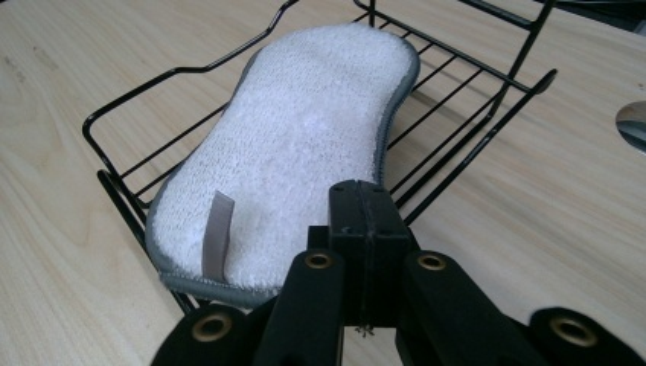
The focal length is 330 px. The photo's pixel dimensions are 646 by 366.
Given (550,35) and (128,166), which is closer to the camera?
(128,166)

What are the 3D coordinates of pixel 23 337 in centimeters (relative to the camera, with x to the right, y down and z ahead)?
(-15.0, 7.8, 16.6)

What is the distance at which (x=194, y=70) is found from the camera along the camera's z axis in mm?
262

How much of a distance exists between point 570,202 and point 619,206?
2.3 centimetres

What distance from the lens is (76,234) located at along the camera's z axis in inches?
7.67

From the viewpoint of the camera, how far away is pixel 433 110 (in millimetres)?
217

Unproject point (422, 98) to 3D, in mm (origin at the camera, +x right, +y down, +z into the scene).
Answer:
(68, -57, 225)

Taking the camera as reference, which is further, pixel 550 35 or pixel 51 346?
pixel 550 35

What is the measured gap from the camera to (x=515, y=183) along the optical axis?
185 millimetres

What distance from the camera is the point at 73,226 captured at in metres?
0.198

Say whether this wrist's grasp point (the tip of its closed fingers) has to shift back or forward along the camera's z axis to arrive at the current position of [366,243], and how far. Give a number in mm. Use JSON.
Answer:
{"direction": "back", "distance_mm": 37}

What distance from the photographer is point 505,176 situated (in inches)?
7.41

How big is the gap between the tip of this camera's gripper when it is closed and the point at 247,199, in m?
0.034

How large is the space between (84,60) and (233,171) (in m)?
0.248

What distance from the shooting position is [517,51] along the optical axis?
24.4 cm

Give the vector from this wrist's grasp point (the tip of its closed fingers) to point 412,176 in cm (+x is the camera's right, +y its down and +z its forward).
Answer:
(4.3, -1.0, 8.1)

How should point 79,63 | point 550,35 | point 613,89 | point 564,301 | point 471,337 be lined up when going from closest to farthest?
point 471,337 → point 564,301 → point 613,89 → point 550,35 → point 79,63

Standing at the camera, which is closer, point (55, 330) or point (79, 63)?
point (55, 330)

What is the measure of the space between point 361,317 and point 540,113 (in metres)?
0.200

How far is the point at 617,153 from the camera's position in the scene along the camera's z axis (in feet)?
0.623

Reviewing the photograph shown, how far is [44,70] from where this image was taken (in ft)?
0.927

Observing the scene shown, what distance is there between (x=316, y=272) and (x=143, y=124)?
221 millimetres

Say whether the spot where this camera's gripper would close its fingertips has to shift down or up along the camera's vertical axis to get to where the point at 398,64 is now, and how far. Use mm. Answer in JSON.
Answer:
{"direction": "up", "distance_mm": 65}

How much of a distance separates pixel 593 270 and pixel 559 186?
4.7 centimetres

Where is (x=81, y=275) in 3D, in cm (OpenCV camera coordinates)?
(-13.3, 5.1, 18.1)

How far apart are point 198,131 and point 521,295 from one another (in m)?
0.212

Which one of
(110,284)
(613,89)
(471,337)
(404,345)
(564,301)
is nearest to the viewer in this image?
(471,337)
